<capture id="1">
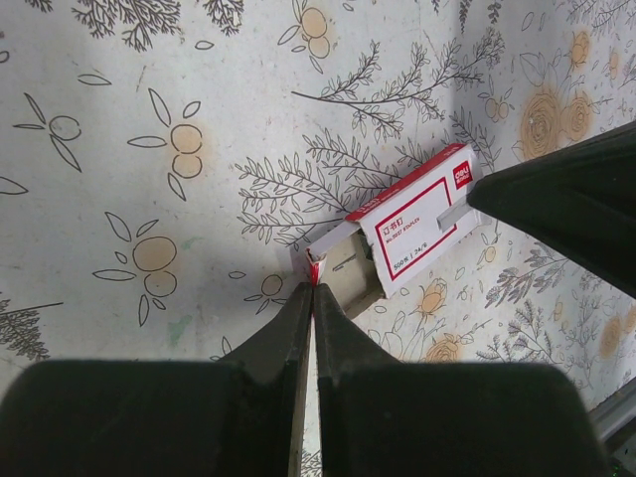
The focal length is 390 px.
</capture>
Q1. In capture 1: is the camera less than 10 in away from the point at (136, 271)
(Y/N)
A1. Y

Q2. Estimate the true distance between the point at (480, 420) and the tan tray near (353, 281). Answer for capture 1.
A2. 5.1 in

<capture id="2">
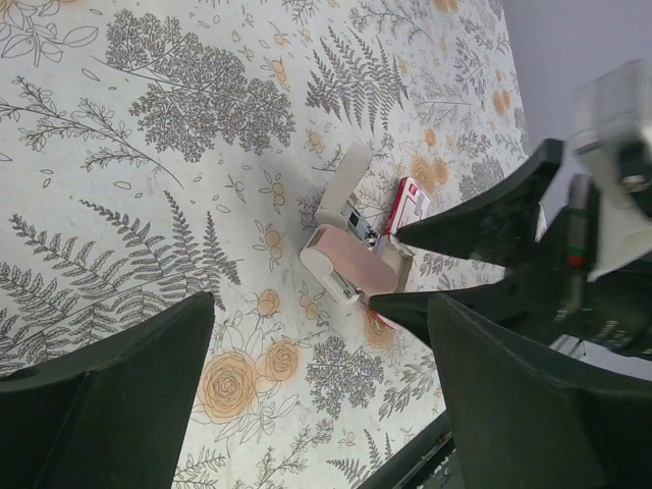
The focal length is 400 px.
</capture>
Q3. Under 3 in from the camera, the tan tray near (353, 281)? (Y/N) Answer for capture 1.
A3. N

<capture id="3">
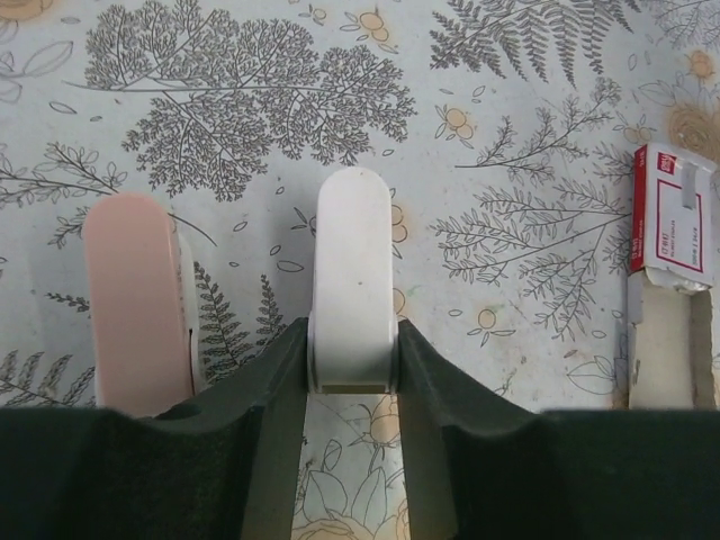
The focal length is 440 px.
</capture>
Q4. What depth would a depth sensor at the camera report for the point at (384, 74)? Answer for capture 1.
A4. 6.0 in

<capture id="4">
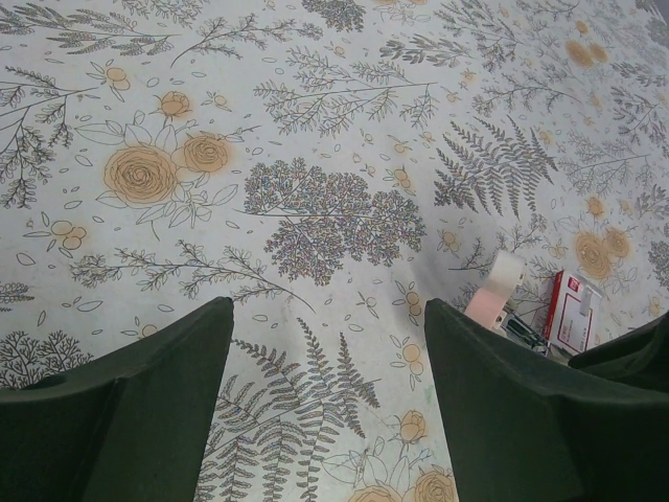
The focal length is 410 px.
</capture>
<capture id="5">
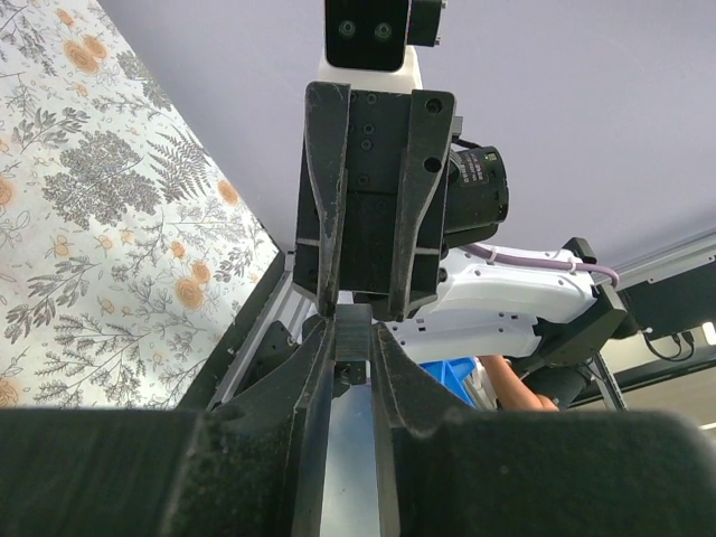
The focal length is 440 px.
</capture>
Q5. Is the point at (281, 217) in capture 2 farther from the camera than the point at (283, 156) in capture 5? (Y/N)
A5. N

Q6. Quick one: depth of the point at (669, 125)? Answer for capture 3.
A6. 9.6 in

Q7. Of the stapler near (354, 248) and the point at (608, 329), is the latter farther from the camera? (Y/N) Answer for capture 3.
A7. Y

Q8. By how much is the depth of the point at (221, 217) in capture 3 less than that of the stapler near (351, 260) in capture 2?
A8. 4.4 in

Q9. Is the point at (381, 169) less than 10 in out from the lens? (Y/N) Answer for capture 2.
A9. N

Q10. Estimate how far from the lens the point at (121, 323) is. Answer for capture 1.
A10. 4.6 in

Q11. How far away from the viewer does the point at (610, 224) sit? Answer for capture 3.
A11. 8.4 in

